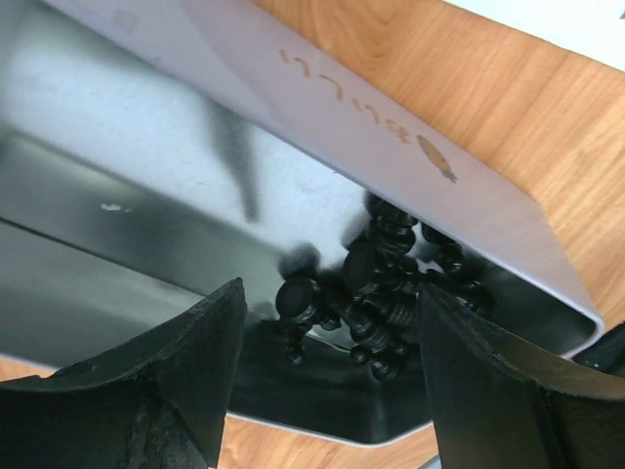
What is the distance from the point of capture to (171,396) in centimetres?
8.0

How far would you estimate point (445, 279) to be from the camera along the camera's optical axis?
171 millimetres

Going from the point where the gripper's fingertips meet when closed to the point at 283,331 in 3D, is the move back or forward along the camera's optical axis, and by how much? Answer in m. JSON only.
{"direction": "forward", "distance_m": 0.045}

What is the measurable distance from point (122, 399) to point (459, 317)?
7.9 cm

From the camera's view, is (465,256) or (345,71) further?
(465,256)

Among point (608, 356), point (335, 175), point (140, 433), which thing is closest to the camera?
point (140, 433)

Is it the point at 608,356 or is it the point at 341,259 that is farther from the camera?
the point at 608,356

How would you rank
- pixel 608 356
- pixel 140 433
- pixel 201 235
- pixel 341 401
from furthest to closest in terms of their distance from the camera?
1. pixel 608 356
2. pixel 341 401
3. pixel 201 235
4. pixel 140 433

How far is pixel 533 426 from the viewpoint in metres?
0.06

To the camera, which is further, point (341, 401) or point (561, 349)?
point (341, 401)

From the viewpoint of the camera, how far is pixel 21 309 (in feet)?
0.47

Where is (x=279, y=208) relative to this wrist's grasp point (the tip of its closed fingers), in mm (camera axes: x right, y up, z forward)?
(-18, 28, 4)

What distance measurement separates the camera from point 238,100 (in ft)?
0.25

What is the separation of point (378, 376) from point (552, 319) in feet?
0.28

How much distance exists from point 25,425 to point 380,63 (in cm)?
11.0

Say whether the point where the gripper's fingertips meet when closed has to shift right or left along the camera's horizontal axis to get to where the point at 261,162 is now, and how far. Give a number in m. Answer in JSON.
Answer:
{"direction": "left", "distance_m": 0.023}

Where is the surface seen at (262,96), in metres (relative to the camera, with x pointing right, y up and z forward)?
(-0.009, 0.026, 0.081)

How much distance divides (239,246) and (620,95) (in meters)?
0.14

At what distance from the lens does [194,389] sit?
0.09 metres

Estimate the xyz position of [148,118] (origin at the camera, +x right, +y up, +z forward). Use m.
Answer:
(-0.049, 0.035, 0.129)

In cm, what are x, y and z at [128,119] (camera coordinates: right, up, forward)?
(-5.5, 3.4, 12.9)

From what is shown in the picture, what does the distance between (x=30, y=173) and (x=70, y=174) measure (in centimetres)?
1.3

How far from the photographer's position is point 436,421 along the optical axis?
117mm

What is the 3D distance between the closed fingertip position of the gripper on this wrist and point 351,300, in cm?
3.3

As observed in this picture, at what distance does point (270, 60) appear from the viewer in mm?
92

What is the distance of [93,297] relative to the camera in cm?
15.9

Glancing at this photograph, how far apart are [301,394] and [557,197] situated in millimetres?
130
